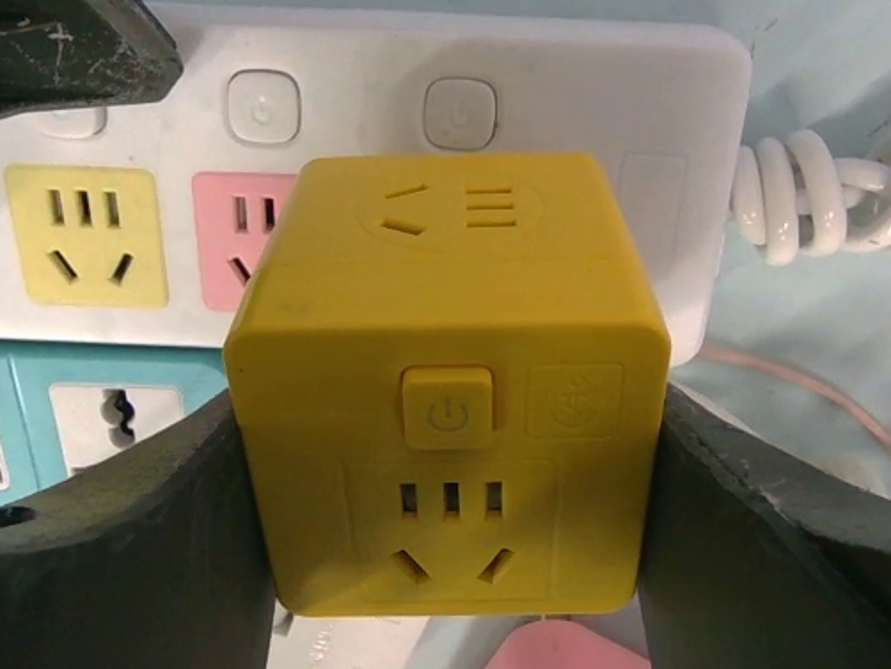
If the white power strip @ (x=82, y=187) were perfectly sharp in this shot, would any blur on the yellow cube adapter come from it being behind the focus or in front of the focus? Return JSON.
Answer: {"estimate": "in front of the focus"}
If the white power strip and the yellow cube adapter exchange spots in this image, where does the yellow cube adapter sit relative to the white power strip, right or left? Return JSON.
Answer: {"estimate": "left"}
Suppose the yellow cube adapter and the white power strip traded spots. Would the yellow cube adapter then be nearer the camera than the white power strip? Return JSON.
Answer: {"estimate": "no"}
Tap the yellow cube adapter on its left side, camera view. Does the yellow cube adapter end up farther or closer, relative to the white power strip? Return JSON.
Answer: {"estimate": "farther"}
